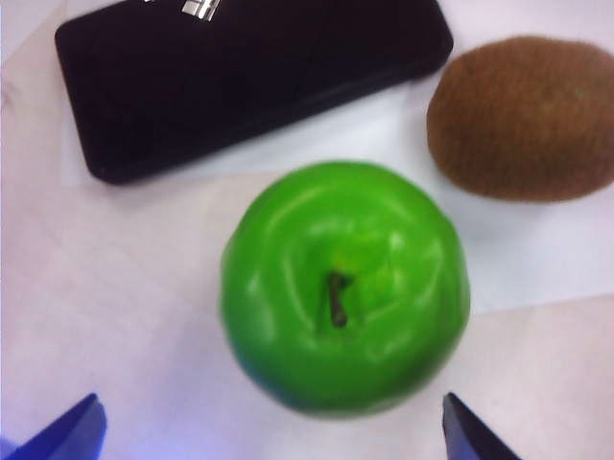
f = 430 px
Query: Suppose the robot wants the black phone dead centre in its view. Should it rotate the camera right or left?
Result: left
Query: Suppose a grasp at the current spot misses the brown fuzzy kiwi. Seen from the camera, which side of the brown fuzzy kiwi did the empty grasp land on, left or right?
Result: left
Query: The brown fuzzy kiwi gets reached by a sideways scan starting at the image centre if the scan goes which way, right or left?
Result: right
Query: If the black phone were pushed sideways toward the image's middle, would it go right or left?
Result: right
